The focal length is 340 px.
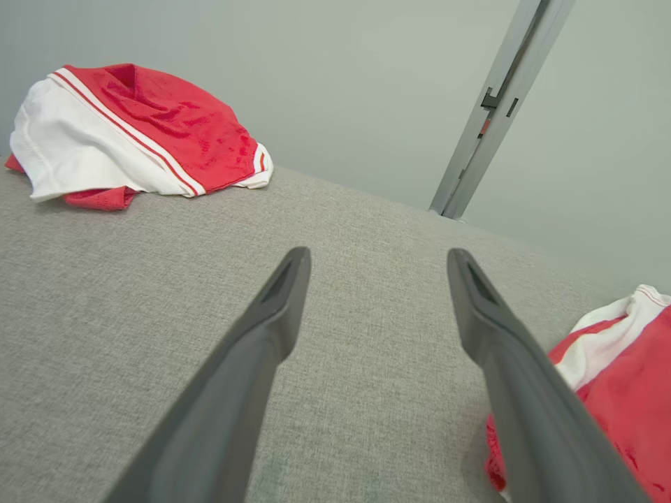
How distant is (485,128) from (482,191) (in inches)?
5.14

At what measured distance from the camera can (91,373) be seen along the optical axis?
17.8 cm

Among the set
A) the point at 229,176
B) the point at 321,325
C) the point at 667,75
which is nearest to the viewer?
the point at 321,325

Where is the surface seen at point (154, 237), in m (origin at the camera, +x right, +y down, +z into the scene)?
(-0.132, -0.011, 0.261)

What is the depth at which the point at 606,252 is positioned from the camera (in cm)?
72.0

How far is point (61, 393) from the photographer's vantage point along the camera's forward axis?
169 millimetres

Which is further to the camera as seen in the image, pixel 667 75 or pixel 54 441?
pixel 667 75

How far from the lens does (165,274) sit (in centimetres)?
23.5

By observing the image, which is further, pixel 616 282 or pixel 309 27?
pixel 309 27

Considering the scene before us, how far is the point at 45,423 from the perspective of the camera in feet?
0.519

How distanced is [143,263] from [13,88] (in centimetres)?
75.2

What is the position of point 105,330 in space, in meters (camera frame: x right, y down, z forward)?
(-0.125, 0.043, 0.197)

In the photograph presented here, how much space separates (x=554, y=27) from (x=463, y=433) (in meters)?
0.638

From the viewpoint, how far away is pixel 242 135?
0.388m

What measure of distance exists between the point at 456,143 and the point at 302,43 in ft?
1.082

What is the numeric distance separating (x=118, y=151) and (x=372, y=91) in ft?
1.467

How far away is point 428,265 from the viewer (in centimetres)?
30.9

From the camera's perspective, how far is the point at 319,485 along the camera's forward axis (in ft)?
0.525

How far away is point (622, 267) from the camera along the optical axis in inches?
28.98

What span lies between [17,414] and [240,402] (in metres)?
0.161

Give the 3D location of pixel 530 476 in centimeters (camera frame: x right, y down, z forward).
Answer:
(3.2, 3.7, 5.3)

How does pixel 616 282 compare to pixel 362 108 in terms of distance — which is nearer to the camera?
pixel 616 282

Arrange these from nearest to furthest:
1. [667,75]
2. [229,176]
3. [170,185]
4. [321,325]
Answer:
[321,325] → [170,185] → [229,176] → [667,75]
